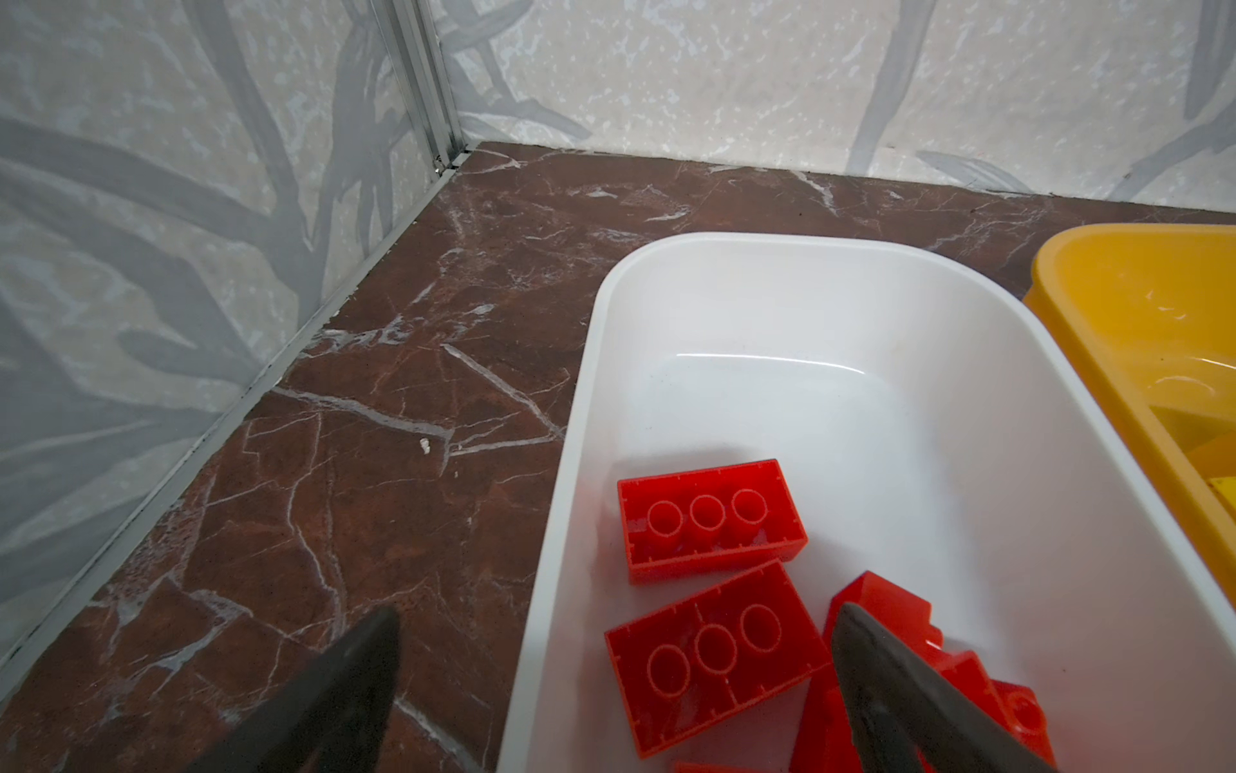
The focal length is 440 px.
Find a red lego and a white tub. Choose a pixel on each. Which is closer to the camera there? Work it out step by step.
Red lego: at (714, 519), depth ~ 16.2 cm
White tub: at (847, 358), depth ~ 22.0 cm
Compare the depths: 16.2 < 22.0
Answer: red lego
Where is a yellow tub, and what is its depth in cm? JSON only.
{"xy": [1130, 296], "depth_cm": 20.0}
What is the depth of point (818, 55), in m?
0.336
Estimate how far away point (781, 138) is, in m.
0.381
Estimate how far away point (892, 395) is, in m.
0.212
